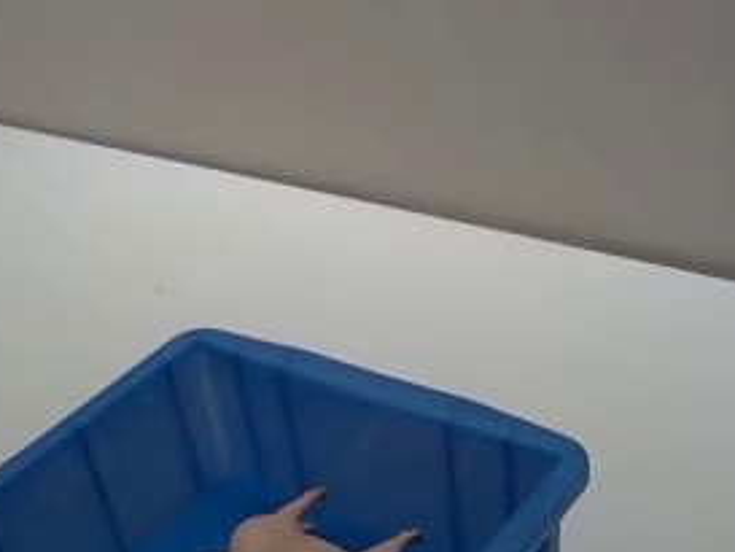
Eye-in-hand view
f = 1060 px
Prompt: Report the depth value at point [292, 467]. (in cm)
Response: Maybe 42.0 cm.

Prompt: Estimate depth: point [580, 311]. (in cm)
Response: The camera is 53.5 cm from point [580, 311].

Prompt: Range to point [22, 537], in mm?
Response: Roughly 364 mm.

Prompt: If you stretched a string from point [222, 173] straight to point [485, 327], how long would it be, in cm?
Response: 27.5 cm or so.

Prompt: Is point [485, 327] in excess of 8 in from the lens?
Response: Yes

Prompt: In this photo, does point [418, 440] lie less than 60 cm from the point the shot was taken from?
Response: Yes

